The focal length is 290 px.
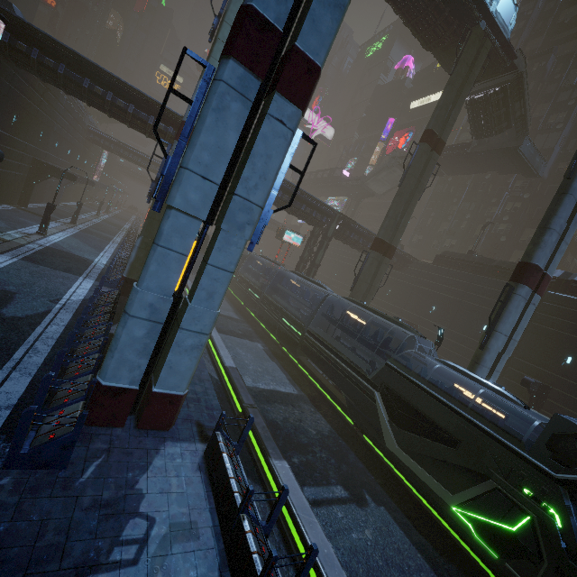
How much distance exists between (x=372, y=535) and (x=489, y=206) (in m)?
46.1

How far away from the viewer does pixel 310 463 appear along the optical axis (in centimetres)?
1102

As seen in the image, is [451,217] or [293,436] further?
[451,217]

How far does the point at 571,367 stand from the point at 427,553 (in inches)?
805

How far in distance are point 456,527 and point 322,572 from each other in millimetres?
6030

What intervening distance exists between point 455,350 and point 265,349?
19163 mm

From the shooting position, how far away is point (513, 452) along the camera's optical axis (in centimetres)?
859

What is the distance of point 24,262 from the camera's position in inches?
597

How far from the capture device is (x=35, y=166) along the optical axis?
28.2 meters

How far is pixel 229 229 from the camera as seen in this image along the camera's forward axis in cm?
712

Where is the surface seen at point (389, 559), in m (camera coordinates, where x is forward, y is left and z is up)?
(8.37, -2.92, -7.86)

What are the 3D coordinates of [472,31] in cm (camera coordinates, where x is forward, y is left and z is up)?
(2158, -1379, 1925)

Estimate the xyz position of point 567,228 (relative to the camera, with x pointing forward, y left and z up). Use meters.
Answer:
(14.13, -13.67, 2.94)

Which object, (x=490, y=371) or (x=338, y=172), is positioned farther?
(x=338, y=172)

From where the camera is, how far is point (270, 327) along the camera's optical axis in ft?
76.9

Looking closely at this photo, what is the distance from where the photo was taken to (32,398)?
713cm

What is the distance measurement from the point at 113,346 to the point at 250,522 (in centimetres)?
482

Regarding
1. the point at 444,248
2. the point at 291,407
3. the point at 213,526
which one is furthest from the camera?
the point at 444,248

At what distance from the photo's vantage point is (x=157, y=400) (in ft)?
24.5

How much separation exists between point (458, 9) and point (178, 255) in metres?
31.1

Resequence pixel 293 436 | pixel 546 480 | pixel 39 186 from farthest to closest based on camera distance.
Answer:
pixel 39 186
pixel 293 436
pixel 546 480

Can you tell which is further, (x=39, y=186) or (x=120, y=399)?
(x=39, y=186)

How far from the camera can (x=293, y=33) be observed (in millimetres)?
7082
